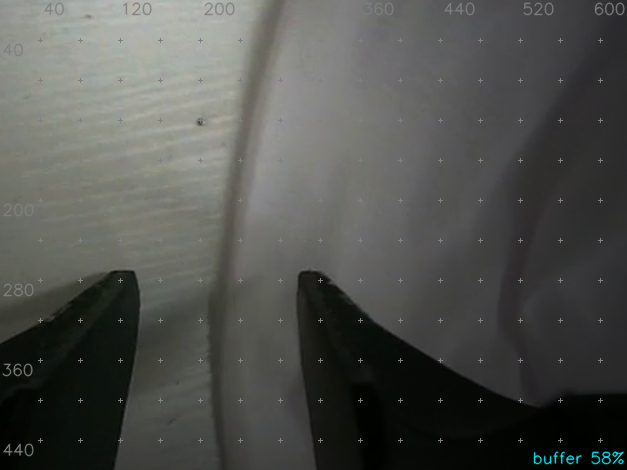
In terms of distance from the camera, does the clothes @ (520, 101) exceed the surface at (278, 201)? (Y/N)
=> Y
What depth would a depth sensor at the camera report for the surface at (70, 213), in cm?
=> 14.0
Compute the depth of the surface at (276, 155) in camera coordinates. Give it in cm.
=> 16.2
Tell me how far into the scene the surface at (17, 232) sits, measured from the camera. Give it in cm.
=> 13.5
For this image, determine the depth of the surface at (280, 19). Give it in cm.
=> 15.6
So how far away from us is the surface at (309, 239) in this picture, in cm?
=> 17.2
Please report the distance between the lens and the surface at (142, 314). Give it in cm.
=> 15.3
